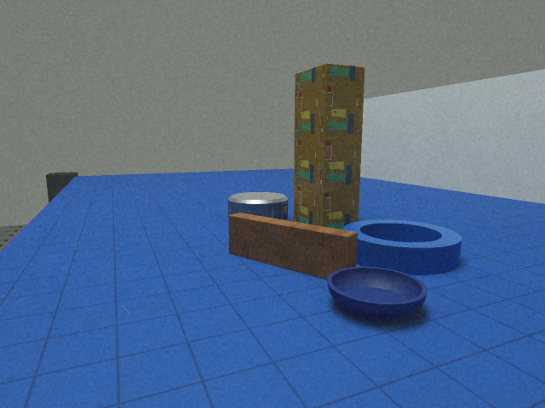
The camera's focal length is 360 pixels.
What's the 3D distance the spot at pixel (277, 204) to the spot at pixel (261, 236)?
152mm
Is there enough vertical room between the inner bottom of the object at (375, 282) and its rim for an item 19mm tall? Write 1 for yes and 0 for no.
0
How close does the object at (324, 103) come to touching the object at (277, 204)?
12mm
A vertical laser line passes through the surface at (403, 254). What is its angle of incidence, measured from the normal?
90°
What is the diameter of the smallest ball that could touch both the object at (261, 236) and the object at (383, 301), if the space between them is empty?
5mm
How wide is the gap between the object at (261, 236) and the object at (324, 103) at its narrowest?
102mm
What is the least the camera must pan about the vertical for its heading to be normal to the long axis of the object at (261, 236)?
38°
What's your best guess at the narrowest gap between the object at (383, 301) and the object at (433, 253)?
38mm
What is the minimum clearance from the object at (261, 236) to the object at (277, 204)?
104mm
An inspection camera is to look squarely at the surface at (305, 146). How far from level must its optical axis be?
0°
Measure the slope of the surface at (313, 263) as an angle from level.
90°
